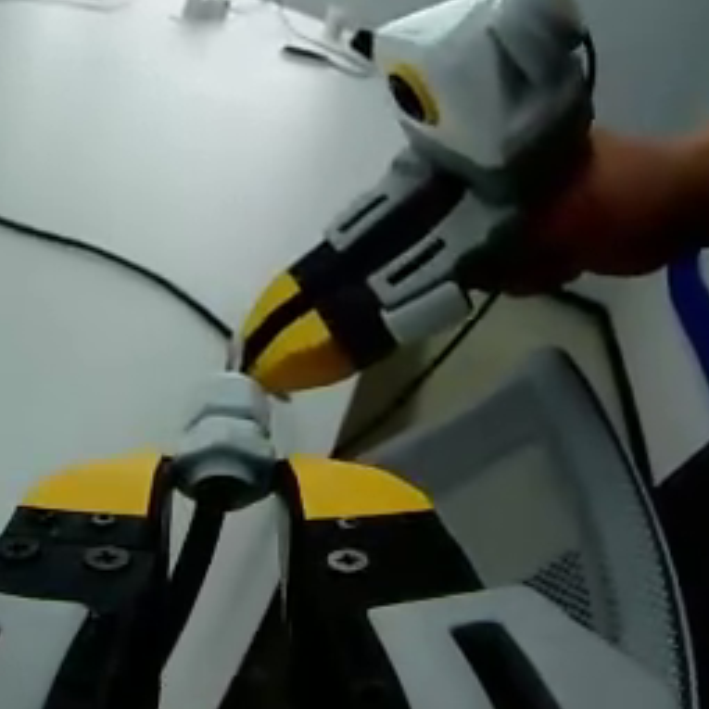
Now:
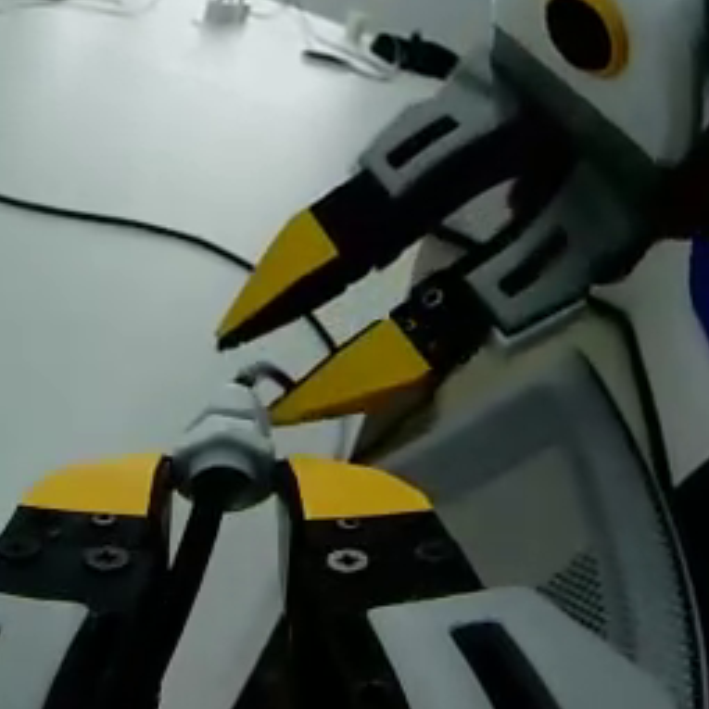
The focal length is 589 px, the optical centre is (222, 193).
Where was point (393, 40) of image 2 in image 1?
[371, 36]
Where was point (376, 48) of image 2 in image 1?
[356, 44]
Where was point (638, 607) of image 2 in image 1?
[623, 601]
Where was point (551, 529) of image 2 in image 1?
[535, 524]
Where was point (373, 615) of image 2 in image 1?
on the gripper
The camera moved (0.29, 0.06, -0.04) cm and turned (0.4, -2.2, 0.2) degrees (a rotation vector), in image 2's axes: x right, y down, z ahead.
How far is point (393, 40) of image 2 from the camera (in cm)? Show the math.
Match in image 1: (371, 36)
Lens distortion: too large to triangulate
Depth by eye ≈ 162.3 cm
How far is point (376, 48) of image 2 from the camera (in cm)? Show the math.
Match in image 1: (356, 44)
Lens distortion: too large to triangulate
Depth by eye ≈ 164.5 cm
